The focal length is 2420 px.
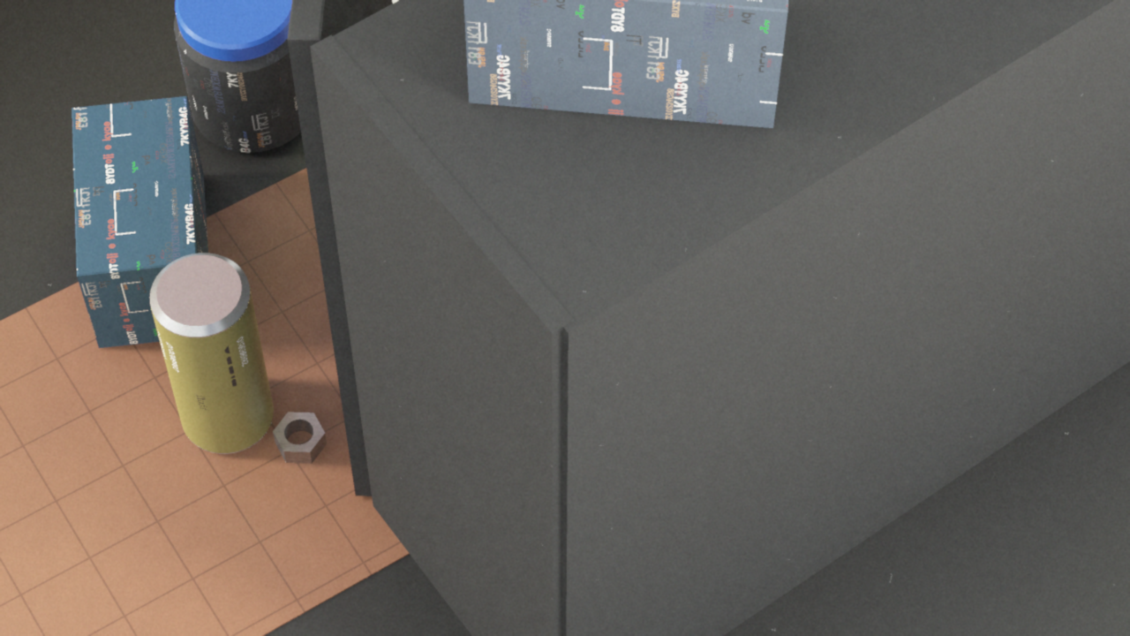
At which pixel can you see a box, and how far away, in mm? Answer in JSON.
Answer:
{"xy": [133, 208], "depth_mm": 1375}

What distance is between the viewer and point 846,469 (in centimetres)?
124.8

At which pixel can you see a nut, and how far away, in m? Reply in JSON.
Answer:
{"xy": [295, 426], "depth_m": 1.381}

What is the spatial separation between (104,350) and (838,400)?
47.2 cm

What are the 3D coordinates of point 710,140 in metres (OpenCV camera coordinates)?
(0.059, -0.072, 0.990)

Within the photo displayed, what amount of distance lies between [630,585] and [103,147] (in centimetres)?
43.6

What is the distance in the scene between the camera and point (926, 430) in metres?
1.282

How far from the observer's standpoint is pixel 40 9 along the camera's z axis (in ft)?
5.103

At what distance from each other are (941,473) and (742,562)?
0.157 metres

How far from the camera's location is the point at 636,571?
116.9cm

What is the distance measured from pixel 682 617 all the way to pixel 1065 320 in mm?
260

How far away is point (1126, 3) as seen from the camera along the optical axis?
1.041 m

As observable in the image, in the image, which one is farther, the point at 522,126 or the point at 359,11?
the point at 359,11

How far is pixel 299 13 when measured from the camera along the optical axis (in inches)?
40.36

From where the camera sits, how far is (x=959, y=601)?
1332 mm

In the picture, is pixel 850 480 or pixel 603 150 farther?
pixel 850 480

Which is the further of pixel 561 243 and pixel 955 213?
pixel 955 213

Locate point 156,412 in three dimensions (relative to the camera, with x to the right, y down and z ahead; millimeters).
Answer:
(-235, 55, 1394)

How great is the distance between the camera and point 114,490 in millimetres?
1367
